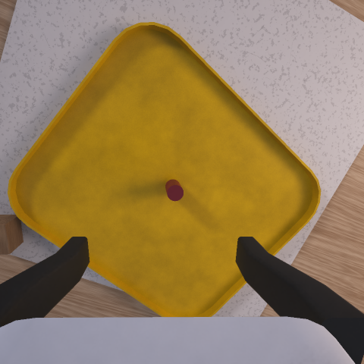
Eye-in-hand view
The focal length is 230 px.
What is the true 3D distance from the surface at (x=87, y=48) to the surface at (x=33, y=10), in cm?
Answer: Around 5.9cm.
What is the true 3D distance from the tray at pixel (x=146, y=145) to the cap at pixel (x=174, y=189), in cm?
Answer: Around 6.1cm.
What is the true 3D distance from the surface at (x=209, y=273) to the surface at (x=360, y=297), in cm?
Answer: Around 23.7cm.
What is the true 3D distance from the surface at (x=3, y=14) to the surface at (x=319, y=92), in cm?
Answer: Around 34.4cm.
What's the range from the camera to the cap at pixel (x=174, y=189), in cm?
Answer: Around 24.4cm.
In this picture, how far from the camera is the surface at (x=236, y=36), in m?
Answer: Around 0.248m.
